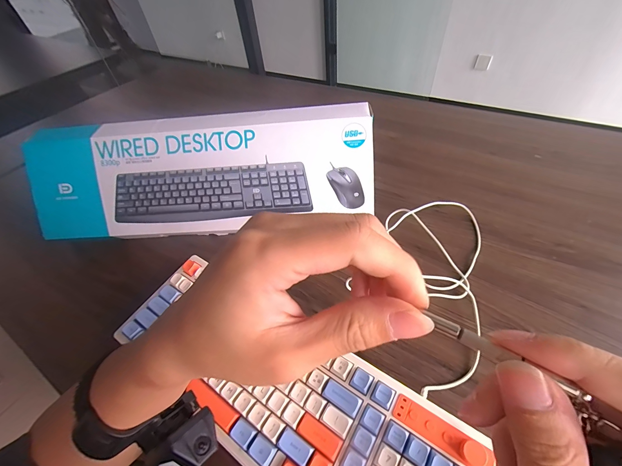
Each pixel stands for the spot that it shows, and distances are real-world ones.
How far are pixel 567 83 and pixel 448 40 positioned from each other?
0.783 meters

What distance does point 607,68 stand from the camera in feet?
5.153

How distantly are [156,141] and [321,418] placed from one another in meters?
0.416

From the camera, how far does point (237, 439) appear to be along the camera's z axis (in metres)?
0.259

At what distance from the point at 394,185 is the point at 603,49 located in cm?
205.9

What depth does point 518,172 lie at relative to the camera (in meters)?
0.509

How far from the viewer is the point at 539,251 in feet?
1.283

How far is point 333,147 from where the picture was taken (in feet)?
1.275

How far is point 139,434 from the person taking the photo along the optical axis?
0.198 meters

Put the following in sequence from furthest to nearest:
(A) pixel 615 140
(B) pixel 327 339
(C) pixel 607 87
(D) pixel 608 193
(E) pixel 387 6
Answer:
(E) pixel 387 6
(C) pixel 607 87
(A) pixel 615 140
(D) pixel 608 193
(B) pixel 327 339

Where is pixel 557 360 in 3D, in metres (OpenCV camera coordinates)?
(0.079, 0.041, 0.087)

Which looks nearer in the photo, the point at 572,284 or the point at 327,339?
the point at 327,339

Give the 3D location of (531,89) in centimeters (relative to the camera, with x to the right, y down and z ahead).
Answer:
(145.5, -95.1, 179.2)

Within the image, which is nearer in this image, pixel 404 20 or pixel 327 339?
pixel 327 339

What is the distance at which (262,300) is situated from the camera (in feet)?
0.338

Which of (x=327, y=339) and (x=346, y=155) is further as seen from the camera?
(x=346, y=155)

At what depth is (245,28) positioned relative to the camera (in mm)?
1519

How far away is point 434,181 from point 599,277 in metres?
0.263

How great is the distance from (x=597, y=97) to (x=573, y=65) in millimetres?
246

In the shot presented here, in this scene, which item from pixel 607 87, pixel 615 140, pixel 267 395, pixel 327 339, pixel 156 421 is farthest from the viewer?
pixel 607 87

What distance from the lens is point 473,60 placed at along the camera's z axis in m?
1.833

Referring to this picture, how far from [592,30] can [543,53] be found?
8.42 inches

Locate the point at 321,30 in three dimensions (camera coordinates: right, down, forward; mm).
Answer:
(85, -1642, 2217)
